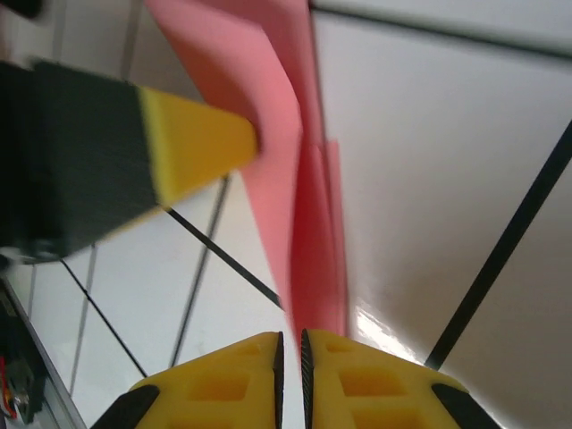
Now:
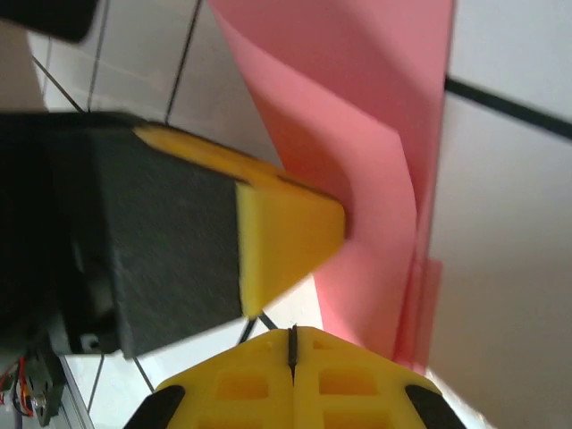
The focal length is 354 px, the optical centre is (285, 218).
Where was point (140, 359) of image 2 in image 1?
[115, 325]
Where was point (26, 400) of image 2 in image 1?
[9, 403]
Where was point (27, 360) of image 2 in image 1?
[7, 363]
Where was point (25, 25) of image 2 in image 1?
moved
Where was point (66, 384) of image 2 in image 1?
[48, 377]
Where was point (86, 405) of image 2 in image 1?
[68, 389]
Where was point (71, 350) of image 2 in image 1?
[33, 256]
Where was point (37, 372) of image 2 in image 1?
[18, 372]
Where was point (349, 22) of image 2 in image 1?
out of view
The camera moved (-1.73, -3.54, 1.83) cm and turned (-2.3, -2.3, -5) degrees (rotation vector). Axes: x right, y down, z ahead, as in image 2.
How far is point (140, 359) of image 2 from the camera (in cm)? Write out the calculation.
Same point in image 1: (115, 325)
Lens distortion: small
With the camera's turn undone = (115, 325) rotated by (2.3, 2.3, 5) degrees = (126, 294)
Shift in y = 294 − 359 = -65 px
Pixels from centre = 294 − 218 = 76 px
Depth = (focal length × move down − pixels from centre × move ahead) ÷ shift = (354 × (-3.54) − 76 × 1.83) ÷ (-65) = (-1253.16 − 139.08) ÷ (-65) = -1392.24 ÷ (-65) = 21.4 cm
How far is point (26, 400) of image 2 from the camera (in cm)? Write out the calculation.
Same point in image 1: (9, 403)
Lens distortion: small
With the camera's turn undone = (9, 403) rotated by (2.3, 2.3, 5) degrees = (22, 357)
Shift in y = 357 − 400 = -43 px
Pixels from centre = 357 − 218 = 139 px
Depth = (focal length × move down − pixels from centre × move ahead) ÷ shift = (354 × (-3.54) − 139 × 1.83) ÷ (-43) = (-1253.16 − 254.37) ÷ (-43) = -1507.53 ÷ (-43) = 35.1 cm
